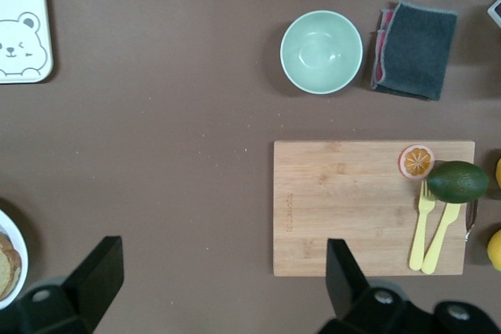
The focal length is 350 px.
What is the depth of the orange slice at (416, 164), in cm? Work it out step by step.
Real size: about 5.8 cm
Edge pixels: (416, 144), (416, 179)
Apparent size = 179 - 144 = 35 px
Distance = focal length * real size / apparent size = 350 * 5.8 / 35 = 58.0 cm
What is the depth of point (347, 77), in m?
0.513
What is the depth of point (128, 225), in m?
0.606
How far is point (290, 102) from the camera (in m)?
0.571
